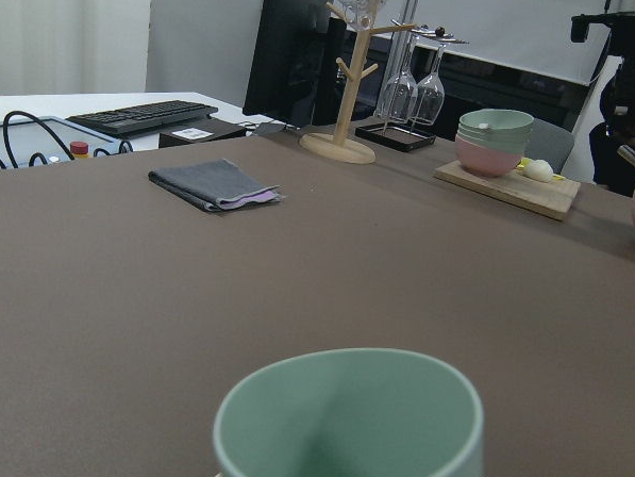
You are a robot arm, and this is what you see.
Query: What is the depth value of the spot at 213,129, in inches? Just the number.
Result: 41.5
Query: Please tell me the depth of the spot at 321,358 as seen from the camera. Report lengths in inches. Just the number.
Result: 6.6
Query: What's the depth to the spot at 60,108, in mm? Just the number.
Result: 1167
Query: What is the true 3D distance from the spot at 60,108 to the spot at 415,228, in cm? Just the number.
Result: 94.0
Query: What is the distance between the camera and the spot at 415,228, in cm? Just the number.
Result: 66.0
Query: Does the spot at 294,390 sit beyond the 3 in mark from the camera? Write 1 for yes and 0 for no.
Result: 1
